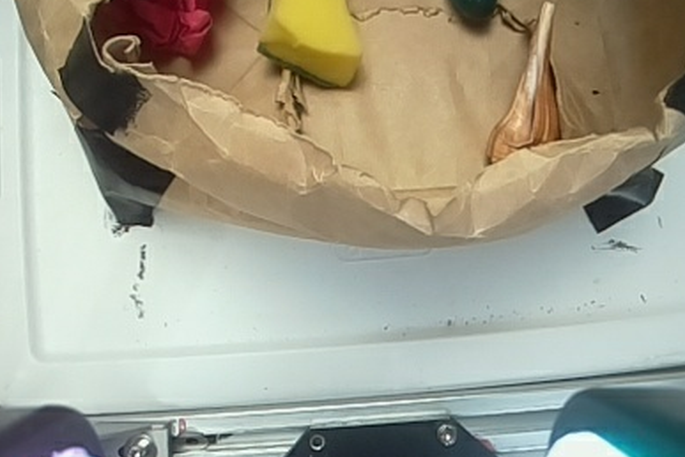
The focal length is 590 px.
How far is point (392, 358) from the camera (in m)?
0.284
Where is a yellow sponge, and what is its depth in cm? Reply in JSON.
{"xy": [308, 38], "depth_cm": 26.0}
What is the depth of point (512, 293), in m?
0.285
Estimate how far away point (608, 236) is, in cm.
28.6
